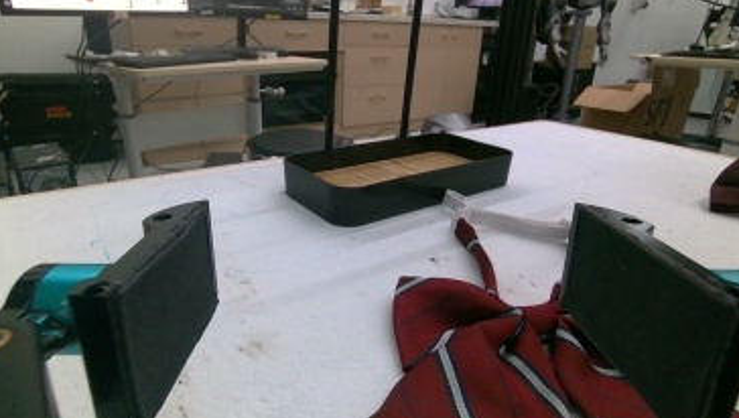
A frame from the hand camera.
| measured depth of the spot at pixel (421, 157) | 18.1 inches |
| Distance (the spot at pixel (333, 155), the spot at pixel (246, 380)) | 10.1 inches |
| range the spot at pixel (421, 157) to the spot at pixel (23, 254) | 13.5 inches |
| 3D dist the spot at pixel (65, 106) to the spot at pixel (555, 331) | 106.7 inches |
